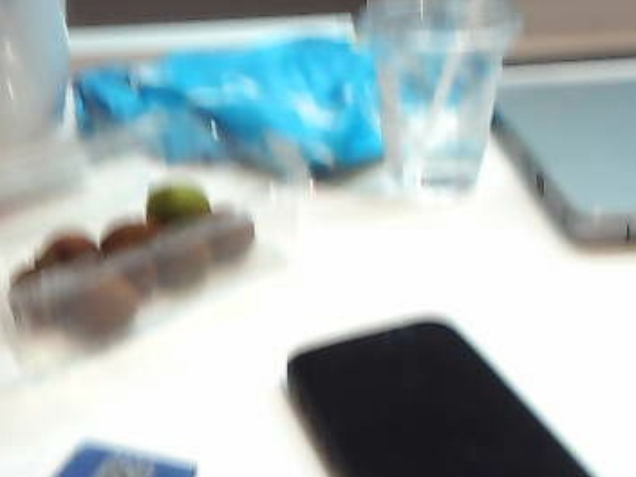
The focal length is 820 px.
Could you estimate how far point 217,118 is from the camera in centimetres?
56.0

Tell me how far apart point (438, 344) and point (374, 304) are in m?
0.055

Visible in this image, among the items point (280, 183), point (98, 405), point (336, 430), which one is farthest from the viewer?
point (280, 183)

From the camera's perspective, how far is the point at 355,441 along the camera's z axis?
0.310 m

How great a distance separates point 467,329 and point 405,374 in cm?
5.7

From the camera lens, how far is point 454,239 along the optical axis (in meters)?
0.462

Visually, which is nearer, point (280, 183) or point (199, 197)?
point (199, 197)

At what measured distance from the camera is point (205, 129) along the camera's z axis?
560mm

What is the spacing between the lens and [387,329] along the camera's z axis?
14.61 inches

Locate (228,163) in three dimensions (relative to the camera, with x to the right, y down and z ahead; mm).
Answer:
(-61, -51, 561)

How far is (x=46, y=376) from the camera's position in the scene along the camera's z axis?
14.39 inches

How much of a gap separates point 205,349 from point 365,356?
0.077 meters

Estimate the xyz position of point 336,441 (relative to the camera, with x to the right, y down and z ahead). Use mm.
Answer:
(7, 77, 311)

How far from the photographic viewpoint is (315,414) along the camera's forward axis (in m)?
0.325

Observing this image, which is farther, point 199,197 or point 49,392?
point 199,197

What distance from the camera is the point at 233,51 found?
2.168 ft

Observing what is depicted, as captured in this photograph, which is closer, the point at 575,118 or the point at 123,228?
the point at 123,228

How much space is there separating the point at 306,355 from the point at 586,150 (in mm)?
255

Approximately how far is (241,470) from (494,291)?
16.8 centimetres

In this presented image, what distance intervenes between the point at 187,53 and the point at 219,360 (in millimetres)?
358

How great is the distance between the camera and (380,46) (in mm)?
466

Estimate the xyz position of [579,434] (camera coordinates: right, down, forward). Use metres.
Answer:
(0.103, 0.077, 0.325)

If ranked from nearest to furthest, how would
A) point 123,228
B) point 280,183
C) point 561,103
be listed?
point 123,228 → point 280,183 → point 561,103
